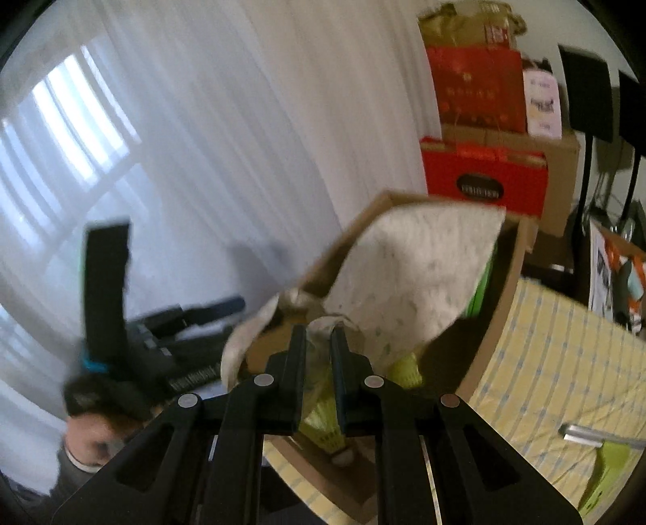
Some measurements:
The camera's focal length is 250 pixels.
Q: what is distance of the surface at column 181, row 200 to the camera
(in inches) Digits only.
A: 12.6
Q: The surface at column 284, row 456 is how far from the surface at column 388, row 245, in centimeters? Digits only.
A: 24.7
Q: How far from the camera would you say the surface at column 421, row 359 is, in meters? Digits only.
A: 0.266
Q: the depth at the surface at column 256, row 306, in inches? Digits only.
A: 19.9
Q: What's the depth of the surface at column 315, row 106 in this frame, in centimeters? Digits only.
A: 25.6
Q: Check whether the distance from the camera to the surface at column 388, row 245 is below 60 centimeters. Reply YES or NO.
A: YES
